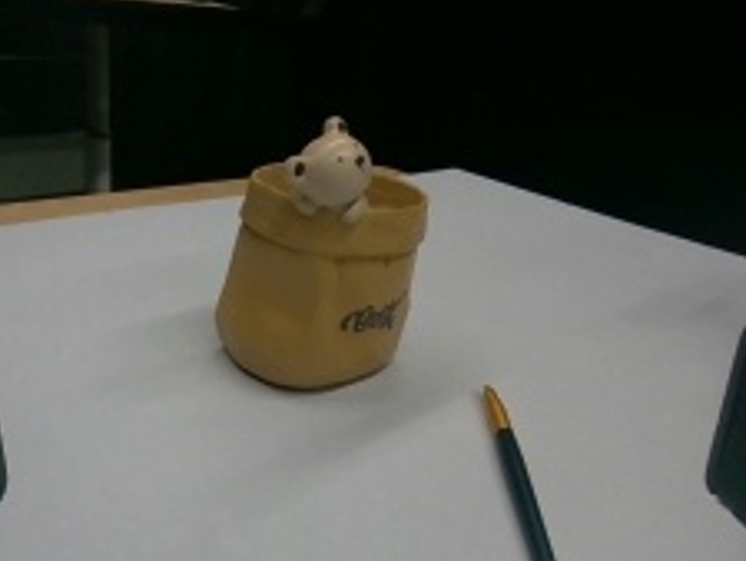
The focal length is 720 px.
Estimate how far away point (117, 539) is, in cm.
21.0
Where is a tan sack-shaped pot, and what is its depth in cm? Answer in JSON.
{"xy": [316, 290], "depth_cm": 27.7}
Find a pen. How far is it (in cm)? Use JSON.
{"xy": [518, 476], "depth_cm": 25.6}
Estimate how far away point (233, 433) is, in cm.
26.8
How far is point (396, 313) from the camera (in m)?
0.306
